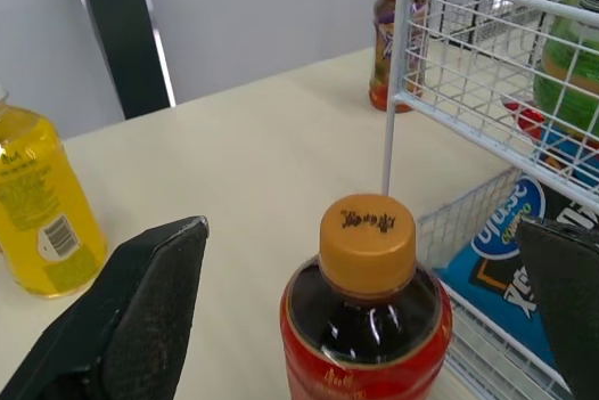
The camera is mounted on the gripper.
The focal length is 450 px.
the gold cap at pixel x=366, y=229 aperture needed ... 0.029 meters
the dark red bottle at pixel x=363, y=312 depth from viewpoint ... 0.147 meters
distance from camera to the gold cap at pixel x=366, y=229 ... 0.137 meters
